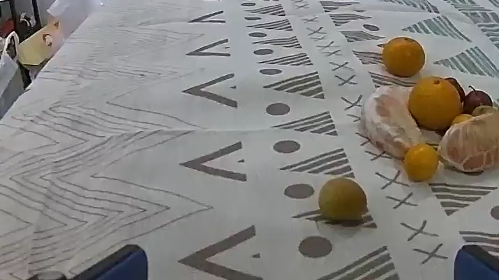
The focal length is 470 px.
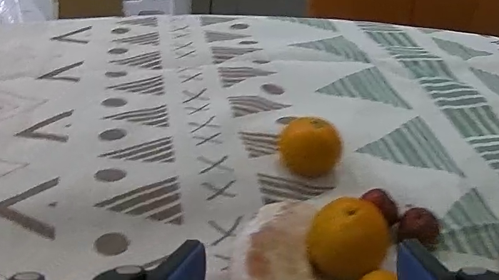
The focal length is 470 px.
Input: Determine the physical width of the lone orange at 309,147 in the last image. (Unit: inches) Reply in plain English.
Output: Looks like 1.6 in.
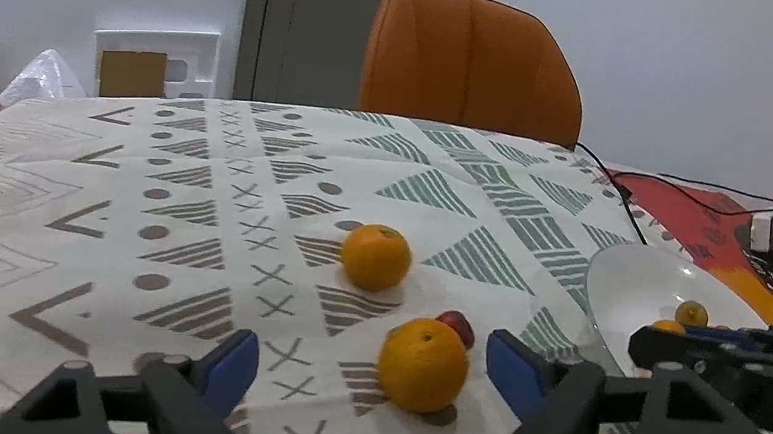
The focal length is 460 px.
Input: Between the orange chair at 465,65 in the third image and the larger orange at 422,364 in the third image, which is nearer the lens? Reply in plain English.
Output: Looks like the larger orange.
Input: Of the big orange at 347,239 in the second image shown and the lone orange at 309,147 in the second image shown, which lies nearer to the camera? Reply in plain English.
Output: the big orange
